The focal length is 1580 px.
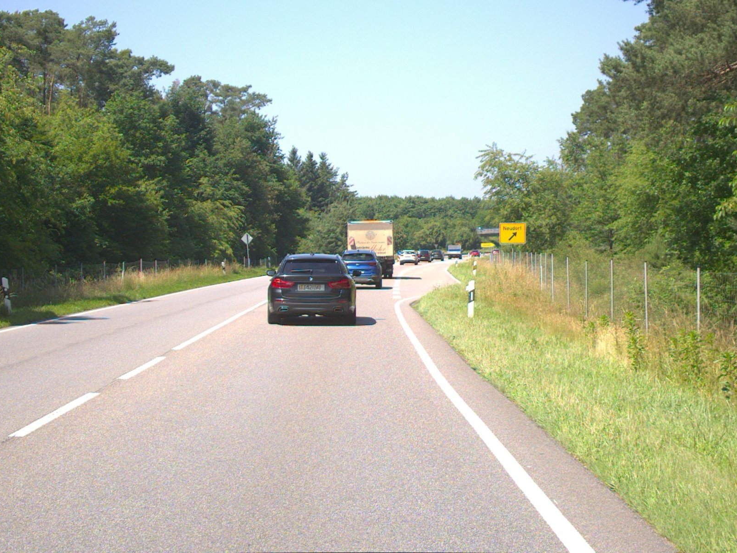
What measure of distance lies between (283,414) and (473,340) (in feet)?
36.4

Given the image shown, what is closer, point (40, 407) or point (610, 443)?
point (610, 443)

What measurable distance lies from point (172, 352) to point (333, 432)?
1051cm

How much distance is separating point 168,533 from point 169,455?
10.5 feet

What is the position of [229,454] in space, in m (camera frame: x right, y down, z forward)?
(-1.05, 1.34, 11.96)

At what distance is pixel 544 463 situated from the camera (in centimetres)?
1147

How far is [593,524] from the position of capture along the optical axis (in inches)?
352

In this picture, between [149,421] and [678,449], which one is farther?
[149,421]

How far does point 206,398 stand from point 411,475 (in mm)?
5739

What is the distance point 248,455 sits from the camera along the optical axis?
1187 centimetres

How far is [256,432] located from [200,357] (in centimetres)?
933

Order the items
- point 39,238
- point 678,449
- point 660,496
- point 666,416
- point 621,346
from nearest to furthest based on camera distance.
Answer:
point 660,496
point 678,449
point 666,416
point 621,346
point 39,238

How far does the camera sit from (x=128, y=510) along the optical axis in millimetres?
9341

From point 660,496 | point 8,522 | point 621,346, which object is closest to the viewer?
point 8,522

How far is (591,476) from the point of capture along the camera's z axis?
35.7 ft

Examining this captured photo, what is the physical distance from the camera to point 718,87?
31.6 meters

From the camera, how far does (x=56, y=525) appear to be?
8.80m

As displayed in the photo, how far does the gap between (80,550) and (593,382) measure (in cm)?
1031

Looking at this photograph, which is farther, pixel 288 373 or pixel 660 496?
pixel 288 373

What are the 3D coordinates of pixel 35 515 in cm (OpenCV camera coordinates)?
(-191, 137, 907)

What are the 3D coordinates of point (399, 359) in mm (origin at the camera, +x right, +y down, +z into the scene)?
(437, 1168, 22507)

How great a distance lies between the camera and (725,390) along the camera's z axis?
15.8 metres

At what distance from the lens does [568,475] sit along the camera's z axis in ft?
35.8
